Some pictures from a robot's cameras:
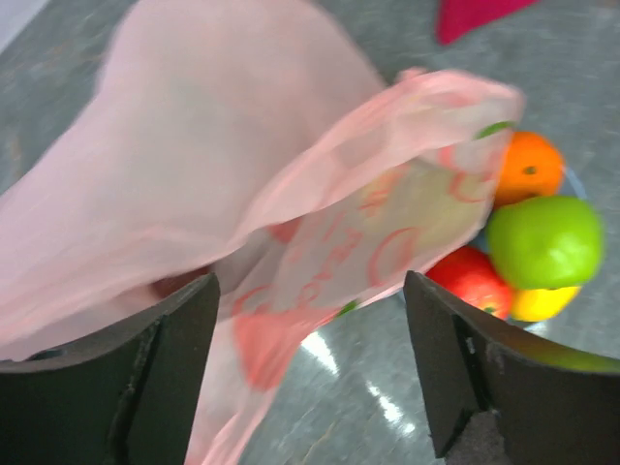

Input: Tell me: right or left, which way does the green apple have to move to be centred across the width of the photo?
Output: left
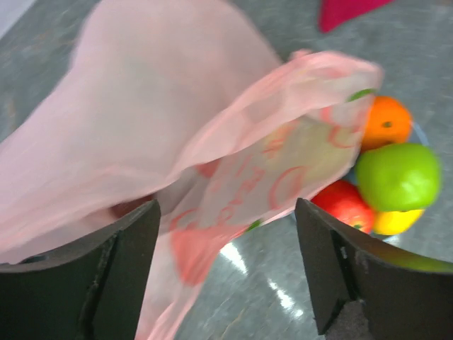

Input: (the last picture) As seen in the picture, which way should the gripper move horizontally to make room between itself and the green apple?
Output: left
